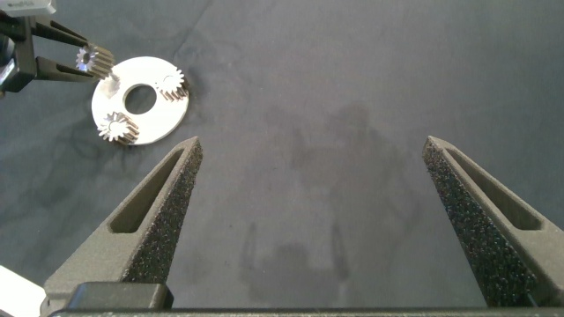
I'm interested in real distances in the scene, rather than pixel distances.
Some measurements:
**Question:** How far is the spot at pixel (178,47) located from the spot at pixel (460,82)?
**Answer:** 43.4 cm

**Question:** How far is the spot at pixel (382,172) located from the spot at pixel (440,91)?
**Answer:** 15.7 cm

**Question:** How far is the spot at pixel (454,35) located from the spot at pixel (64,198)?
**Answer:** 62.0 cm

